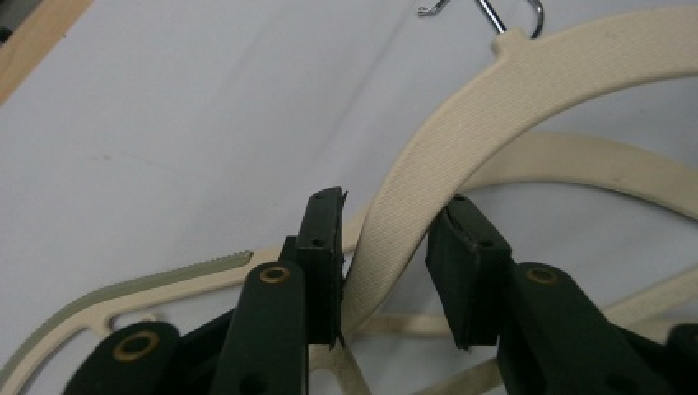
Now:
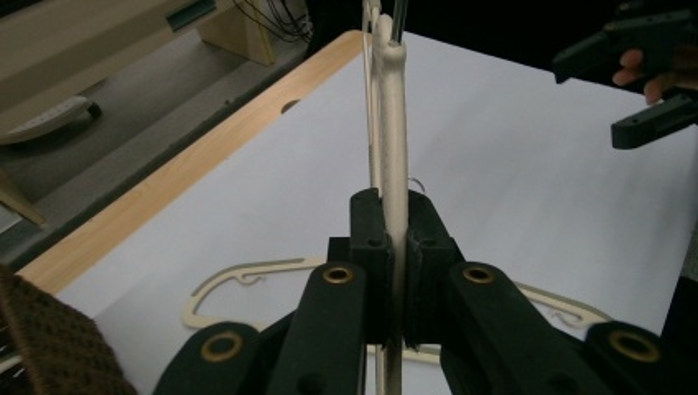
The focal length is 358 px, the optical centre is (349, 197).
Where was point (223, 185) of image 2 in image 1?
[61, 97]
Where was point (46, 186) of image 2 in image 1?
out of view
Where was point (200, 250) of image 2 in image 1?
[19, 263]
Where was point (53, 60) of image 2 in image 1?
out of view
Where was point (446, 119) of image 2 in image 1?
out of view
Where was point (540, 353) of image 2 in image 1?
on the gripper
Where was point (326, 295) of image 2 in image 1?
on the gripper
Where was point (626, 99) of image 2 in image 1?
out of view
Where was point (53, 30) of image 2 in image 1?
out of view
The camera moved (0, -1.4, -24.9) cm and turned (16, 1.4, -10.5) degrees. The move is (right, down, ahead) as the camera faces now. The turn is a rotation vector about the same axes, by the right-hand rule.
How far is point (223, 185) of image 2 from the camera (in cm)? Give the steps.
In image 1: (61, 97)
Lens distortion: small
Corrected for the turn = (61, 97) rotated by (-16, -1.4, 10.5) degrees = (77, 149)
Shift in x = 77 − 223 = -146 px
Pixels from centre = 77 − 349 = -272 px
Depth = (focal length × move right − pixels from centre × move ahead) / shift = (358 × 0 − (-272) × (-24.9)) / (-146) = (0 − 6772.8) / (-146) = -6772.8 / (-146) = 46.4 cm
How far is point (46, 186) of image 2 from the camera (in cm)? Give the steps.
In image 1: out of view, so can't triangulate
Estimated depth ≈ 141.4 cm
